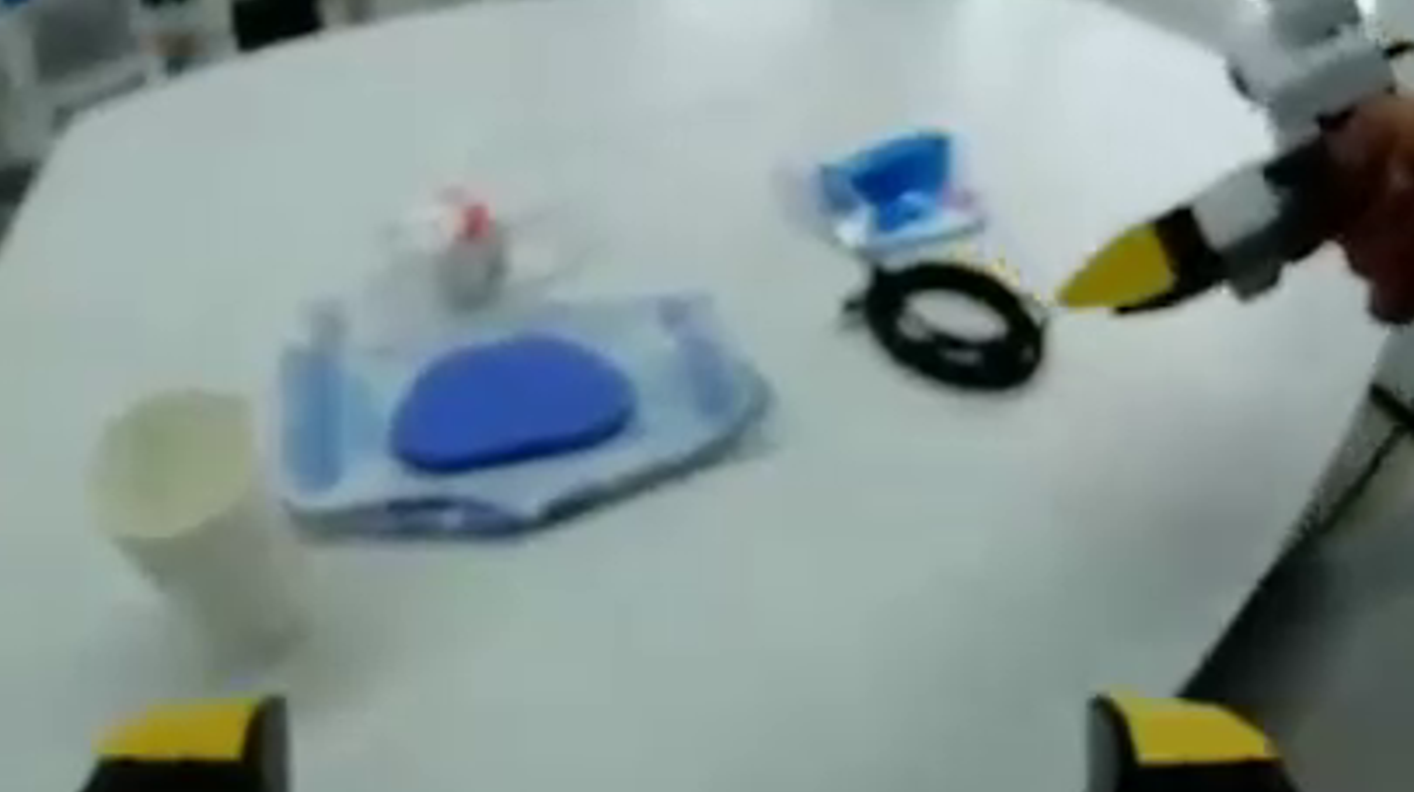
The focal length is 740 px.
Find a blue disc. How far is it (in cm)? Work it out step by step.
Position in the image: (521, 399)
Opposite edges: (393, 421), (627, 380)
Size in the image = sqrt((627 - 393)**2 + (421 - 380)**2) = 238 px
Physical size ~ 10.8 cm
Depth = focal length * physical size / size in the image = 740 * 10.8 / 238 = 33.6 cm
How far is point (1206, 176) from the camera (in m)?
0.66
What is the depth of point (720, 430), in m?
0.32
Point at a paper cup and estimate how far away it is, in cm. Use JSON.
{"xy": [186, 507], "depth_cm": 19.1}
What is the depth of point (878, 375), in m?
0.37
